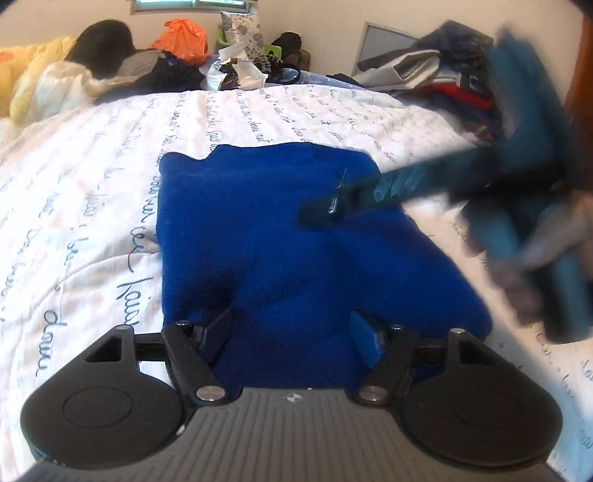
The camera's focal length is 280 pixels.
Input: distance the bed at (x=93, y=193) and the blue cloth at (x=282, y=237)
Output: 21.3 centimeters.
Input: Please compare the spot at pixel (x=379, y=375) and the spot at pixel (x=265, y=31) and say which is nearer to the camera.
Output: The spot at pixel (x=379, y=375).
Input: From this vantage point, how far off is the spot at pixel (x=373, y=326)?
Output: 10.9 centimeters.
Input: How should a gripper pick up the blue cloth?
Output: Pinch a fold or edge, then lift gently.
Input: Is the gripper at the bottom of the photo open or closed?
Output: The gripper is open, with a gap between its two jaws.
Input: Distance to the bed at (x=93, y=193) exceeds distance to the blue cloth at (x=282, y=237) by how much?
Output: 4.8 centimeters.
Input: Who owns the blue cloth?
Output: Can't tell from the photo.
